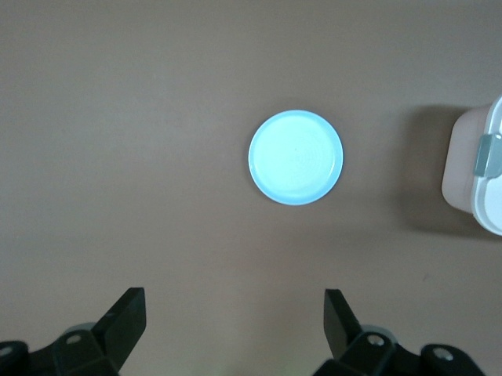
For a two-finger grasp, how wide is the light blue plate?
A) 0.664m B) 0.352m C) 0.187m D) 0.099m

C

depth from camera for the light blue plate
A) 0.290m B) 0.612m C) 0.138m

B

